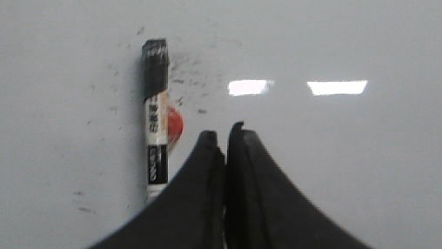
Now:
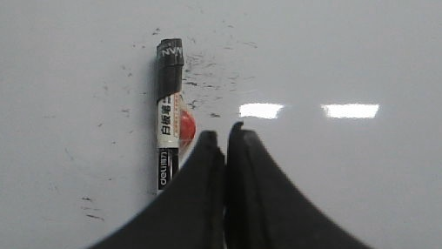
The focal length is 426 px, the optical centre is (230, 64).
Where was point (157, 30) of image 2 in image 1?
[143, 30]
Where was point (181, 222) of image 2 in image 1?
on the gripper
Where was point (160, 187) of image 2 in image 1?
[150, 182]
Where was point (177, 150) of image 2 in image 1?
[165, 146]
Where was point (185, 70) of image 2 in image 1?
[171, 69]
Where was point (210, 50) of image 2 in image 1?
[196, 48]
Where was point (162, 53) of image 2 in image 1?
[147, 54]
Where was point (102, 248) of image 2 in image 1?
on the gripper
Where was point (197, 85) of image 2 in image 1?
[183, 83]
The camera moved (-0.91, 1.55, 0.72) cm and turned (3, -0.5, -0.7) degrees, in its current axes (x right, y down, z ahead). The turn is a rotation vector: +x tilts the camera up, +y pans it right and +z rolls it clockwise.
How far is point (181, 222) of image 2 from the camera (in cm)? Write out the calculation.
Same point in image 1: it moves with the camera, so can't triangulate
Depth by eye: about 7.4 cm
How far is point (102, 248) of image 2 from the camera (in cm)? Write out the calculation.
Same point in image 1: it moves with the camera, so can't triangulate
Depth by eye: about 6.3 cm
